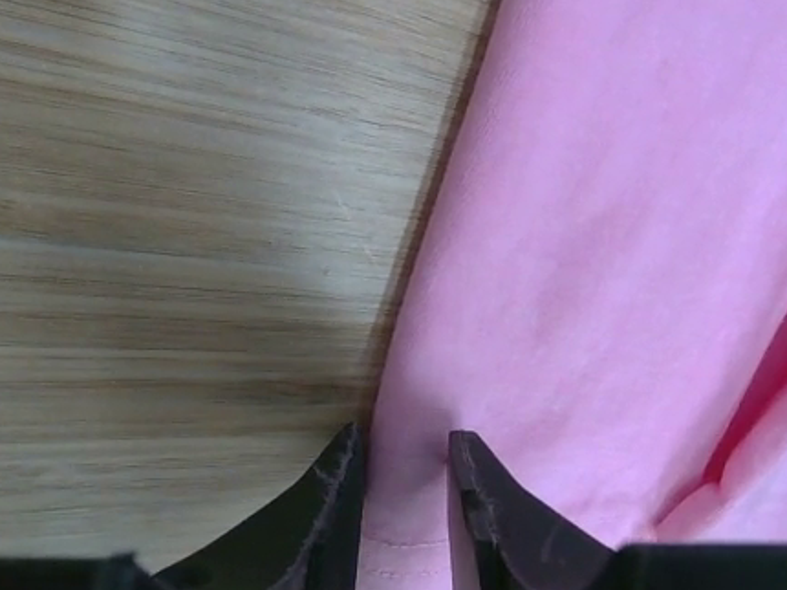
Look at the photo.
Project the fingertip-to-pink cloth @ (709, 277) vector onto the approach axis: how long is it? Roughly is fine.
Answer: Close to 0.04 m.
Gripper aimed at the pink cloth, within 0.04 m? True or false?
Answer: False
